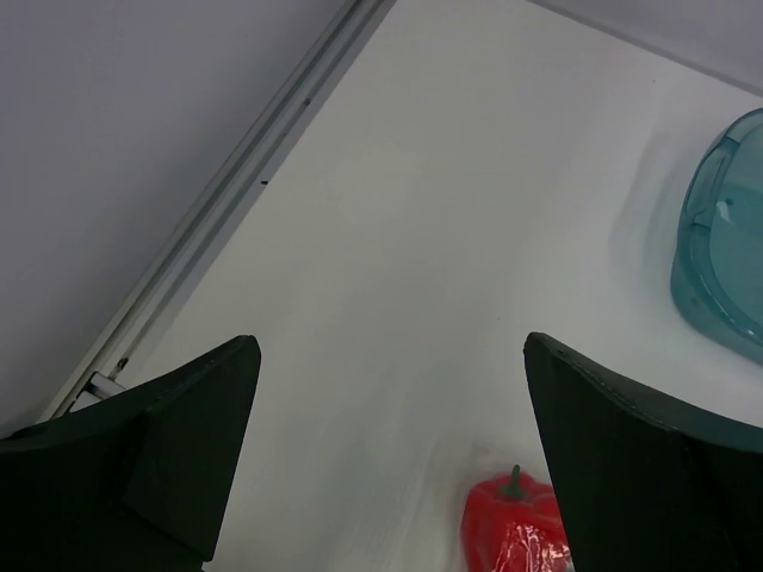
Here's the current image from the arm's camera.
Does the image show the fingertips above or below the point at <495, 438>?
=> above
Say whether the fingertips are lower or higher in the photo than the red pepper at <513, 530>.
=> higher
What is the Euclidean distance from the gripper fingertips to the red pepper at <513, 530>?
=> 23.2 centimetres
